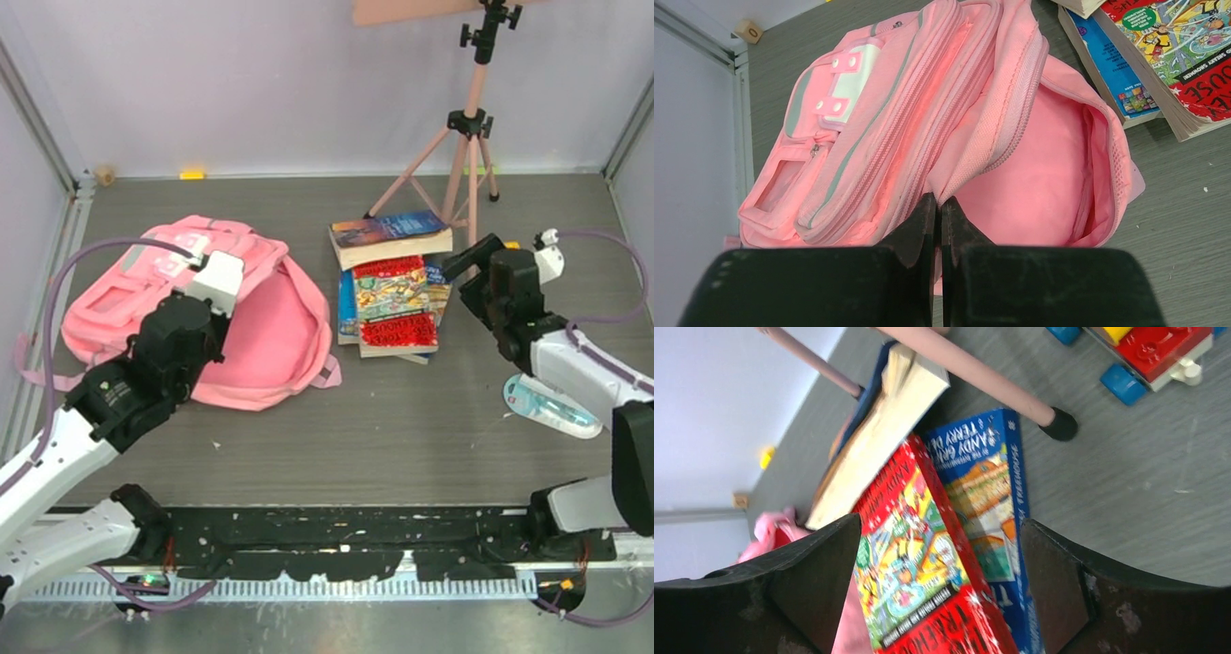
lateral gap from the jaws to the toy vehicle located at column 1150, row 354 - Right by 10.5 cm
lateral gap from the jaws to the blue book located at column 987, row 483 - Right by 3.8 cm
lateral gap from the jaws to the red book located at column 919, row 552 - Left by 1.6 cm
gripper advance to level with the blue book located at column 987, row 483 - 7.3 cm
forward reach from the jaw tips to the toy vehicle located at column 1150, row 354 - 6.2 cm
